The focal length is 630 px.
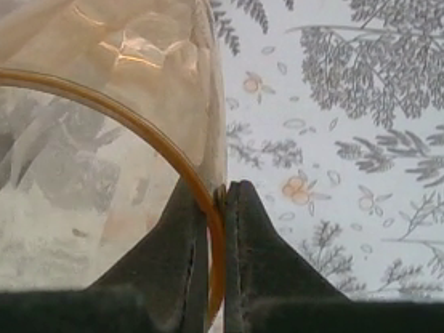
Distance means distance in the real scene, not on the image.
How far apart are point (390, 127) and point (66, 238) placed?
21.2cm

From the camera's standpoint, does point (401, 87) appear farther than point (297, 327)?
Yes

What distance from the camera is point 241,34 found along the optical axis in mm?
329

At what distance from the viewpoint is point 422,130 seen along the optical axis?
33.8 centimetres

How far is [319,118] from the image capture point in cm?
34.3

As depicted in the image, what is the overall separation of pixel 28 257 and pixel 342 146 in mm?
214

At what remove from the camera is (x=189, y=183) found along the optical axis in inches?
4.99

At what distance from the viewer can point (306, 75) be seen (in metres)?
0.33

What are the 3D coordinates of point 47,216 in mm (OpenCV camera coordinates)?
(-51, 14, 185)

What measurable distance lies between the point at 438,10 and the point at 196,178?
0.23 meters

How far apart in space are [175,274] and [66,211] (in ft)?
0.35

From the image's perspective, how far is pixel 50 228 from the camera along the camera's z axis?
0.18 m

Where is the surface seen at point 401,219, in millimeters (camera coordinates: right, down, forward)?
(102, 30, 361)

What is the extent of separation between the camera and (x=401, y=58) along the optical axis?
0.32 m

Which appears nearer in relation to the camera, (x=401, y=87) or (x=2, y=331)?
(x=2, y=331)

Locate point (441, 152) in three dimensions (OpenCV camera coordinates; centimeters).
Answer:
(12.0, -0.8, 34.2)

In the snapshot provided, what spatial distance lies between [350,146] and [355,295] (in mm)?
96

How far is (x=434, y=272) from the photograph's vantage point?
0.37 metres

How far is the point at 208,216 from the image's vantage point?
11.9cm
